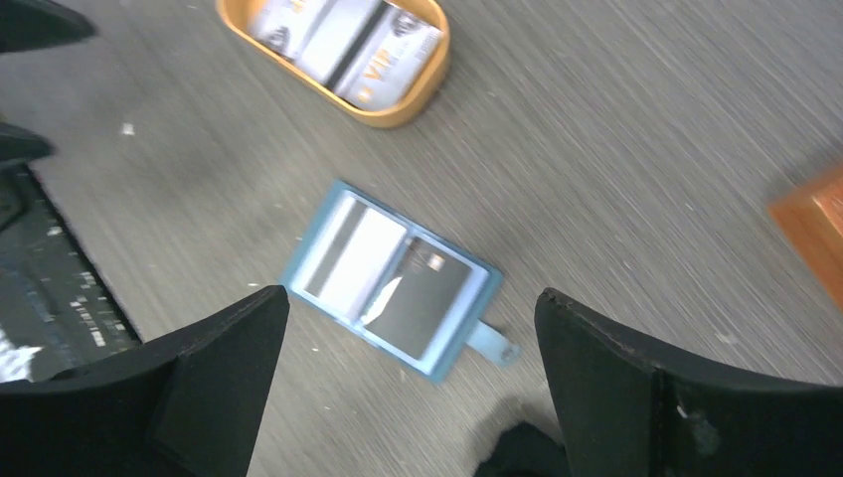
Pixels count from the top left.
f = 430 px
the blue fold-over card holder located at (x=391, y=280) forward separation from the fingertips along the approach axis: 4.6 inches
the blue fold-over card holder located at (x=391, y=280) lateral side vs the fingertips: left
